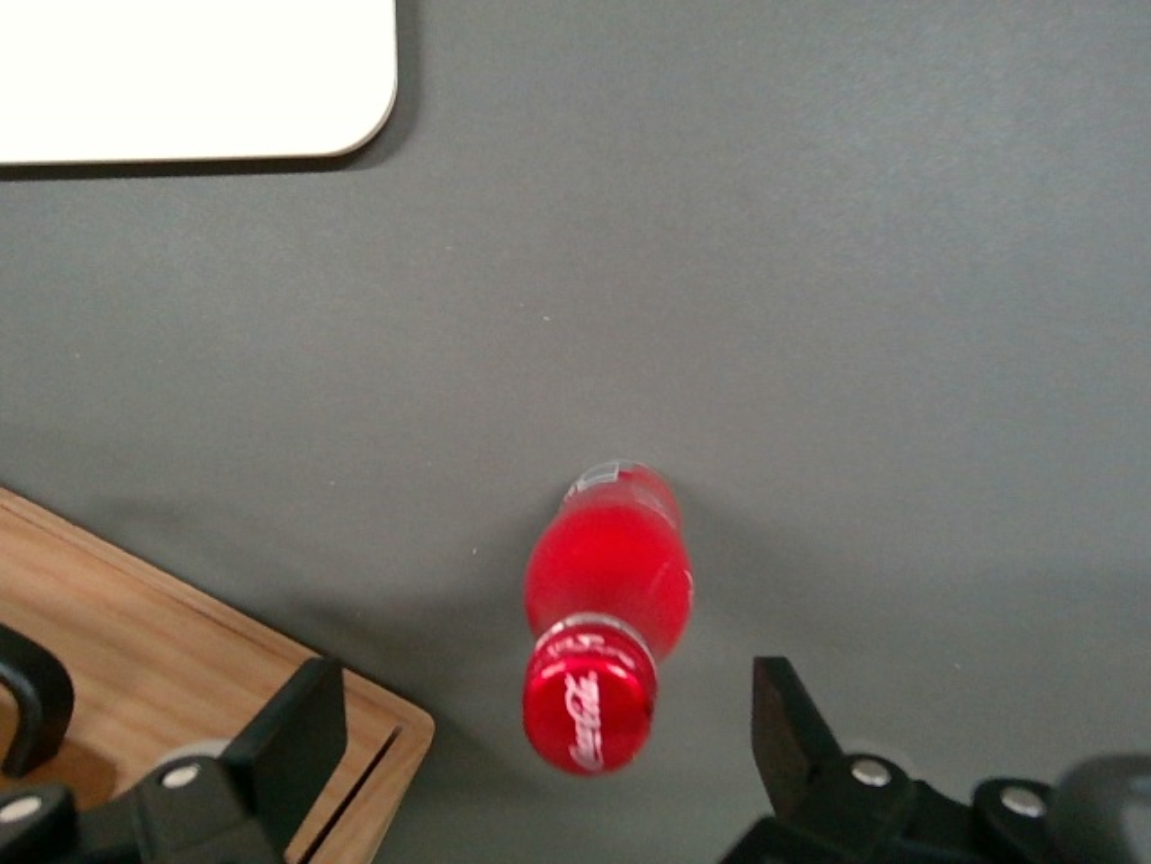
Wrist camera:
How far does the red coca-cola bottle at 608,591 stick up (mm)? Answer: 175 millimeters
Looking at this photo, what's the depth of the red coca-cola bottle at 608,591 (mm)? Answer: 190 millimeters
